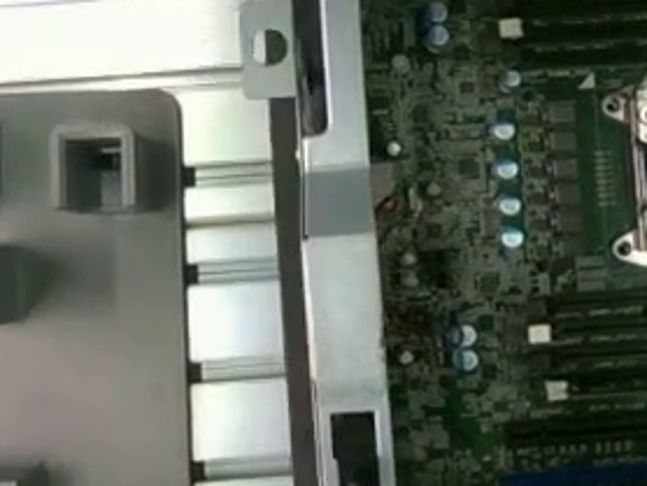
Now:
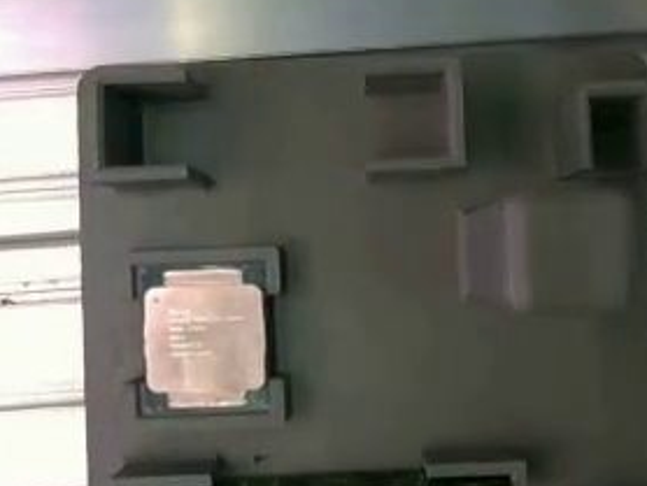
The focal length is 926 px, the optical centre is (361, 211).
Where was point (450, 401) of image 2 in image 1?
out of view
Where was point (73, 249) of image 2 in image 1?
out of view
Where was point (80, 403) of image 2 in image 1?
out of view
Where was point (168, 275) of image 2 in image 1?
out of view
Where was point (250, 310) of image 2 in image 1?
out of view
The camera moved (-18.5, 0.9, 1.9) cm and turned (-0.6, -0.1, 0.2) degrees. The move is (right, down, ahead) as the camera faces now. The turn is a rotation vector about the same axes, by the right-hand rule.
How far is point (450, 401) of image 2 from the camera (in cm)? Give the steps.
Match in image 1: out of view, so can't triangulate
Depth ≈ 34.7 cm
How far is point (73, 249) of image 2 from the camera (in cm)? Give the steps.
Match in image 1: out of view, so can't triangulate
Depth ≈ 35.1 cm
